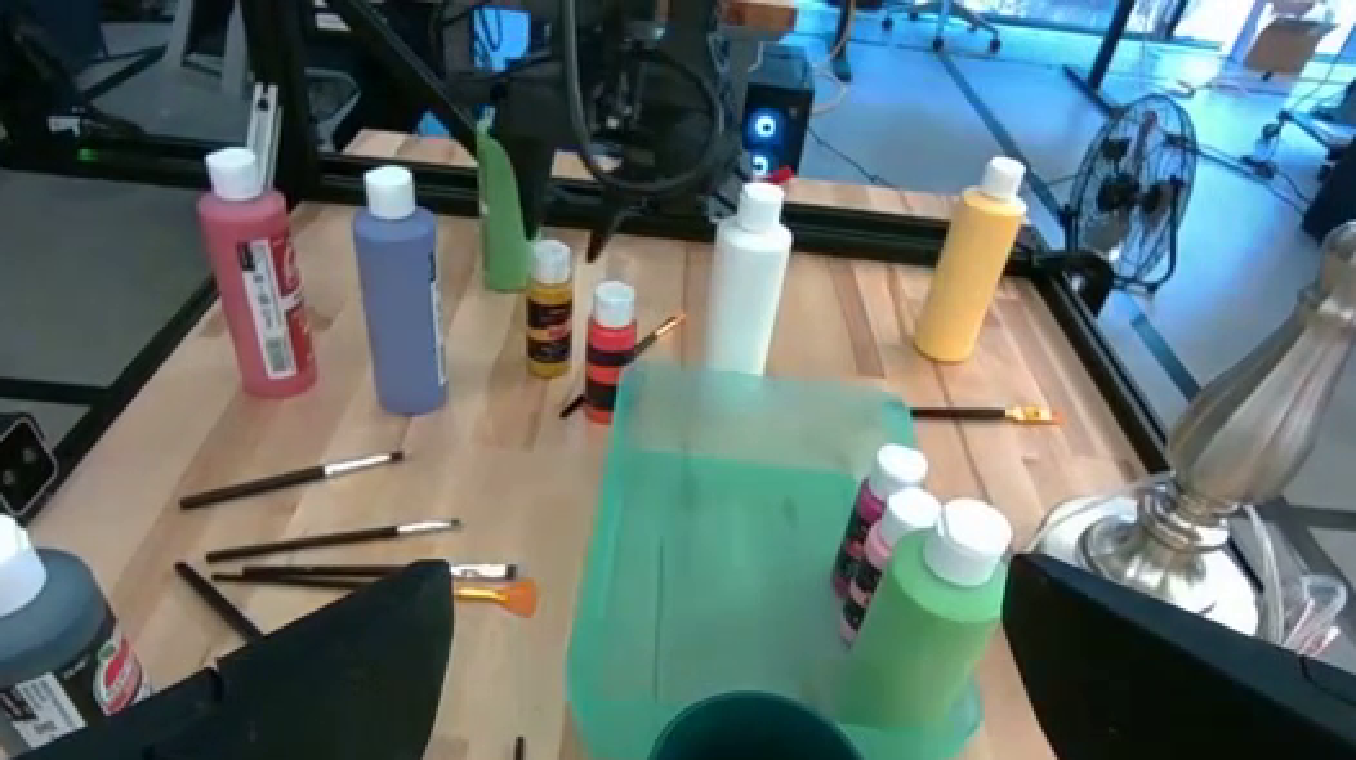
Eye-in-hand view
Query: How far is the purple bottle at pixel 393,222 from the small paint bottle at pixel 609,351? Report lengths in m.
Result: About 0.155 metres.
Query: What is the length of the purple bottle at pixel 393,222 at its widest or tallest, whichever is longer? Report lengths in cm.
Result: Approximately 16.5 centimetres.
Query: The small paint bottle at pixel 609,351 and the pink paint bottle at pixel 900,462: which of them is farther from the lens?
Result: The small paint bottle, by depth.
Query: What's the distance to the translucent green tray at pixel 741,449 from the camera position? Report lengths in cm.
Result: Depth: 57.6 centimetres.
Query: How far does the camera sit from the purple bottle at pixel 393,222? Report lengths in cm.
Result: 49.2 centimetres or so.
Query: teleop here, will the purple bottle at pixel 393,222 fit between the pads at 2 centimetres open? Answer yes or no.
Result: No
